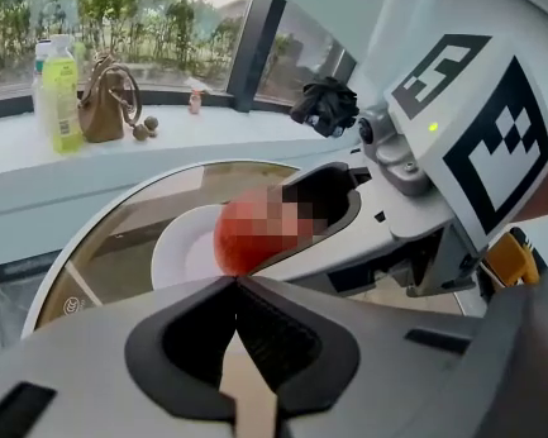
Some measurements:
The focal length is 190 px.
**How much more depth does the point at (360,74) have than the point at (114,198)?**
0.850 m.

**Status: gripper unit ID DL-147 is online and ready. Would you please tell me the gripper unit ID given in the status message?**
The gripper unit ID is DL-147.

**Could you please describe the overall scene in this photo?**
The photo looks past a gripper's dark jaws towards a round glass-topped table beside a window. A second gripper-like device is reaching towards a rounded red item near a pale dish, and part of the view is pixelated. Bottles and a brown bag sit on the windowsill, with greenery outside.

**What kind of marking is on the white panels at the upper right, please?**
They carry black-and-white square patterns that look like fiducial markers.

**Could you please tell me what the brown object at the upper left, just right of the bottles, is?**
It is a brown handbag with a looped handle.

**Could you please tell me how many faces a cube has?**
Six faces.

